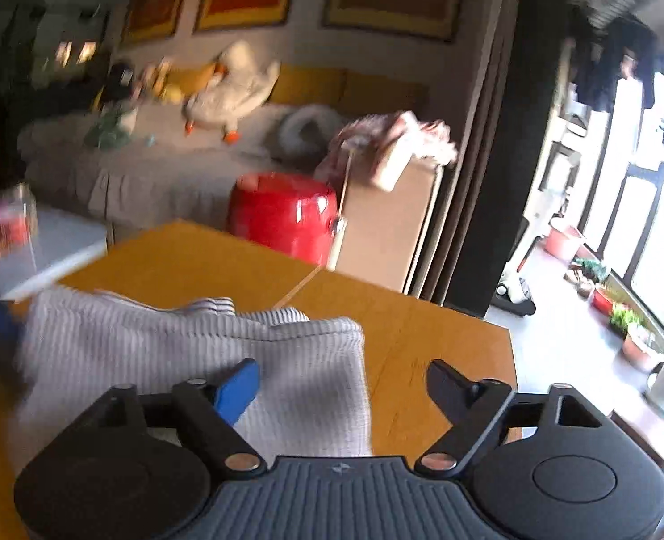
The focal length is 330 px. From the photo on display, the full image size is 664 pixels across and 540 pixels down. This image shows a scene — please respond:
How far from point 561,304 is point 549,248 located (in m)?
1.345

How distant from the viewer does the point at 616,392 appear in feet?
3.514

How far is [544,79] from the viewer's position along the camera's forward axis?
0.938 m

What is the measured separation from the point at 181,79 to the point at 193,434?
2310 mm

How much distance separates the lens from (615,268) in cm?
223.9

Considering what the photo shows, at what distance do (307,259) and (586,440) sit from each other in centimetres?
68.8

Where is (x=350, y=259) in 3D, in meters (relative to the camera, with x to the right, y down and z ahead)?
(0.050, -0.029, 0.927)

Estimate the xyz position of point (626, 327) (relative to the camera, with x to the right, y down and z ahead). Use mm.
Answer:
(1903, 342, 1513)

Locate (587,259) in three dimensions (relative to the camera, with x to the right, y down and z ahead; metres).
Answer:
(2.456, -0.140, 2.545)

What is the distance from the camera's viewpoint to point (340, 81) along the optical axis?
4.894ft

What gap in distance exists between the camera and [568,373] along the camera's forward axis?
118.9 centimetres

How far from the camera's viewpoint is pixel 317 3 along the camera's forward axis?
1.403 m

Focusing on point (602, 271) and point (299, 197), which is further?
point (602, 271)

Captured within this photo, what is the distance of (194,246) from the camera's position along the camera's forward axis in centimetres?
44.8

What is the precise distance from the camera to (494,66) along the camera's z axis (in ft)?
2.605

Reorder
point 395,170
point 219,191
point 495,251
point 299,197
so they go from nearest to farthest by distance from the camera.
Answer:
point 299,197 → point 395,170 → point 219,191 → point 495,251

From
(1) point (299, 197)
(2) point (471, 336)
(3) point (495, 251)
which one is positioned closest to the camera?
(2) point (471, 336)

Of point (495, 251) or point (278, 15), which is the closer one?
point (495, 251)

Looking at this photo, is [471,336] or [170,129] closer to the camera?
[471,336]

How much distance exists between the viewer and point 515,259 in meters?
1.568

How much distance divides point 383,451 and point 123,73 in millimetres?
2711

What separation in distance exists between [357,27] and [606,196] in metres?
3.062

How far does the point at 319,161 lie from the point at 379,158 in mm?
662
